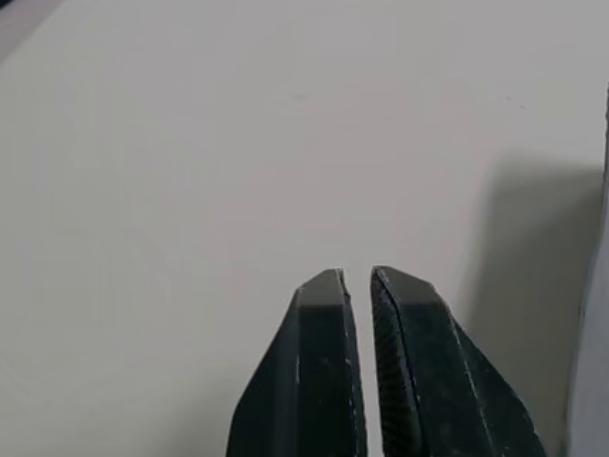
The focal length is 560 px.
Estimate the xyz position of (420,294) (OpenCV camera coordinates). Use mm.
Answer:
(17, 10, 82)

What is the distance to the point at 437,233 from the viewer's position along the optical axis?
18.9 cm

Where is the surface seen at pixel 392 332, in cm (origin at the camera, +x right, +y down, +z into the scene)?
(1.2, 1.4, 7.5)

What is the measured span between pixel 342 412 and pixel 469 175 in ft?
0.507

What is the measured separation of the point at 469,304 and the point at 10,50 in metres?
0.344

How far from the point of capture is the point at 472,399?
0.064 metres

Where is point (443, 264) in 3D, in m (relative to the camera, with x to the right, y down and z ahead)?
(0.045, 0.012, 0.181)

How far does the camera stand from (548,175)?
19.3cm

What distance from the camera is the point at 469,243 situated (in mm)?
184

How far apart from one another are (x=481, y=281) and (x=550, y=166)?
0.053 m

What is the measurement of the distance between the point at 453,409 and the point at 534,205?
14.1 centimetres

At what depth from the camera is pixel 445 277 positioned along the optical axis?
17.8 centimetres

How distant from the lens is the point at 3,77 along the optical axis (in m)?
0.349

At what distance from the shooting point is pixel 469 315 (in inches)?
6.62

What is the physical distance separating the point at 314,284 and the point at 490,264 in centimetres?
10.7

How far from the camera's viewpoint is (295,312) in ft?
0.255

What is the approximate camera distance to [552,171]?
0.635 feet
